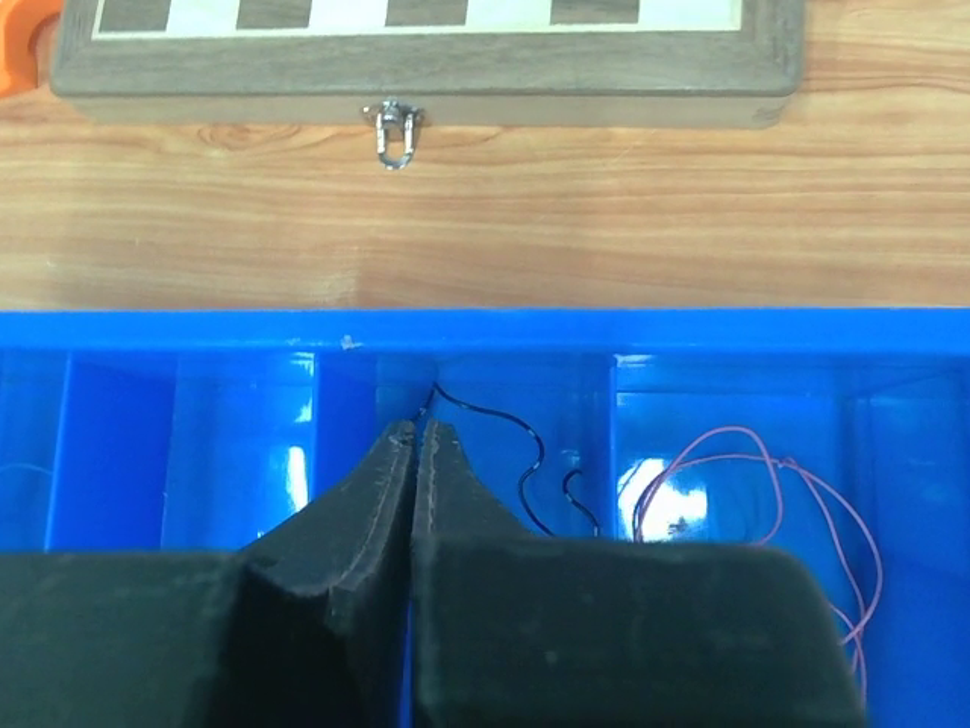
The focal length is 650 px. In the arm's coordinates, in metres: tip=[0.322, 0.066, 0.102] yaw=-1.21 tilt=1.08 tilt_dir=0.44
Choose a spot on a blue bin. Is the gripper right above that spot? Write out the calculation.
Blue bin: pixel (14, 431)
Going straight down, the gripper lands at: (464, 457)
Gap right in the image: about -0.185 m
Gap up in the image: about 0.012 m
Image right, in the arm's axes = (cos(yaw), sin(yaw)) = (cos(-1.21), sin(-1.21)) = (0.353, -0.936)
Image up, in the arm's axes = (-sin(yaw), cos(yaw)) = (0.936, 0.353)
Move = gap right * image right + gap up * image up = -0.185 * (0.353, -0.936) + 0.012 * (0.936, 0.353) = (-0.054, 0.177) m
Target = tip + move = (0.322, 0.066) + (-0.054, 0.177) = (0.268, 0.243) m
Distance to move = sqrt((-0.054)^2 + 0.177^2) = 0.185 m
Lined up (within 0.02 m)? 0.185 >= 0.02, so no
